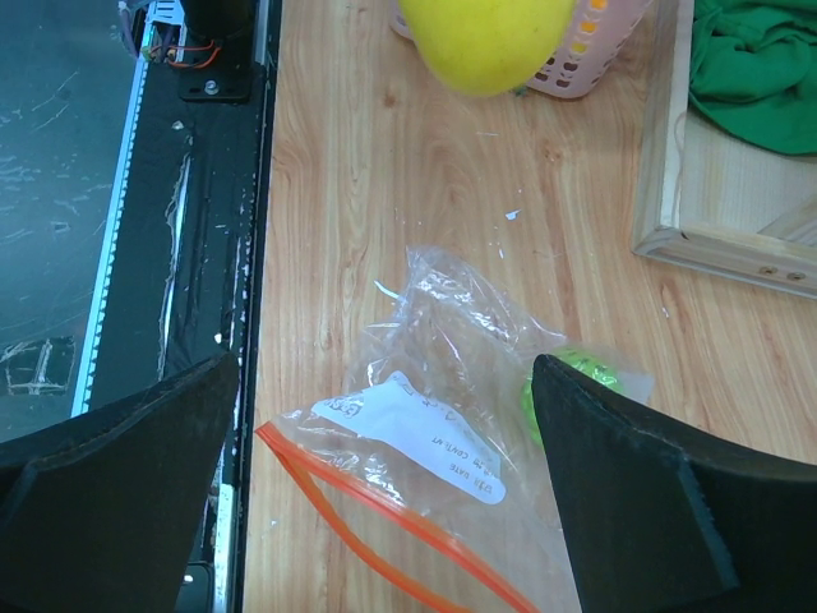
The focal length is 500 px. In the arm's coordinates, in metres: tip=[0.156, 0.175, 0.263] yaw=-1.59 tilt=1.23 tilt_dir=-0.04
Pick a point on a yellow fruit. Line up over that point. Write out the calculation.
Yellow fruit: pixel (483, 47)
Where the gripper would land: (375, 432)
Offset right in the picture ≈ 0.029 m
Offset up in the picture ≈ 0.098 m
Picture right, in the arm's axes = (cos(yaw), sin(yaw)) = (cos(-1.59), sin(-1.59)) = (-0.019, -1.000)
Picture up, in the arm's axes = (-sin(yaw), cos(yaw)) = (1.000, -0.019)
Move = offset right * picture right + offset up * picture up = 0.029 * (-0.019, -1.000) + 0.098 * (1.000, -0.019) = (0.097, -0.031) m
New position = tip + move = (0.156, 0.175) + (0.097, -0.031) = (0.253, 0.144) m
Length of the move = sqrt(0.097^2 + (-0.031)^2) = 0.102 m
Already lined up (within 0.02 m)? 0.102 >= 0.02, so no
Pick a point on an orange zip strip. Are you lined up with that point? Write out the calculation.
Orange zip strip: pixel (299, 462)
Where the gripper would land: (375, 432)
Offset right in the picture ≈ -0.046 m
Offset up in the picture ≈ -0.018 m
Picture right, in the arm's axes = (cos(yaw), sin(yaw)) = (cos(-1.59), sin(-1.59)) = (-0.019, -1.000)
Picture up, in the arm's axes = (-sin(yaw), cos(yaw)) = (1.000, -0.019)
Move = offset right * picture right + offset up * picture up = -0.046 * (-0.019, -1.000) + (-0.018) * (1.000, -0.019) = (-0.017, 0.046) m
New position = tip + move = (0.156, 0.175) + (-0.017, 0.046) = (0.139, 0.221) m
Length of the move = sqrt((-0.017)^2 + 0.046^2) = 0.049 m
Lined up (within 0.02 m)? 0.049 >= 0.02, so no
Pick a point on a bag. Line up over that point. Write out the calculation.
Bag: pixel (435, 465)
Where the gripper would land: (375, 432)
Offset right in the picture ≈ 0.037 m
Offset up in the picture ≈ -0.019 m
Picture right, in the arm's axes = (cos(yaw), sin(yaw)) = (cos(-1.59), sin(-1.59)) = (-0.019, -1.000)
Picture up, in the arm's axes = (-sin(yaw), cos(yaw)) = (1.000, -0.019)
Move = offset right * picture right + offset up * picture up = 0.037 * (-0.019, -1.000) + (-0.019) * (1.000, -0.019) = (-0.020, -0.037) m
New position = tip + move = (0.156, 0.175) + (-0.020, -0.037) = (0.136, 0.138) m
Length of the move = sqrt((-0.020)^2 + (-0.037)^2) = 0.042 m
Already lined up (within 0.02 m)? 0.042 >= 0.02, so no
